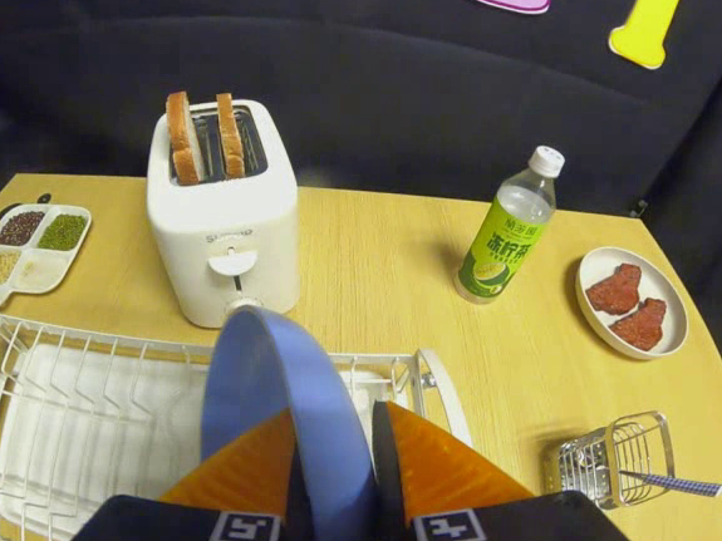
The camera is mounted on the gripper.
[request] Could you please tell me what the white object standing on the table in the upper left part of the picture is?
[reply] It is a toaster with two slices of bread in it.
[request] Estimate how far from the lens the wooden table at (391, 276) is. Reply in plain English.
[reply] Roughly 19 in.
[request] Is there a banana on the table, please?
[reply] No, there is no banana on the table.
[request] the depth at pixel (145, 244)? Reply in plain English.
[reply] It's about 17 in away.
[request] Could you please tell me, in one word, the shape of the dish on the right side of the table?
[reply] Round
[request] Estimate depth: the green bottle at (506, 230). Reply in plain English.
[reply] I'd say 15 in.
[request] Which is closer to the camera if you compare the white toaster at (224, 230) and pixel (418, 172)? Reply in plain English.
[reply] The white toaster at (224, 230) is in front.
